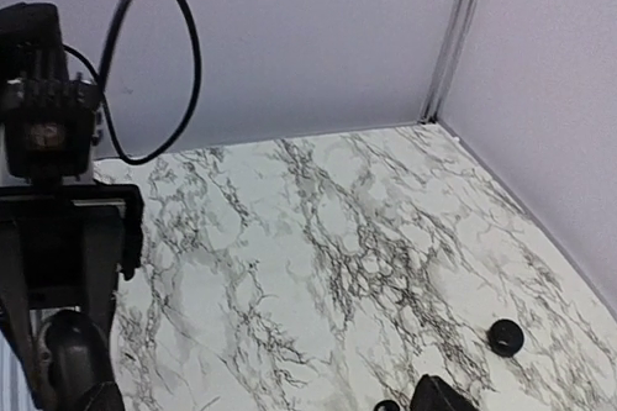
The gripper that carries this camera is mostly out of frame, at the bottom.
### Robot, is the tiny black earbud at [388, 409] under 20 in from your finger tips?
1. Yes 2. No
1.

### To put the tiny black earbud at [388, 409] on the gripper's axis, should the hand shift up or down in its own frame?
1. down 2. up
1.

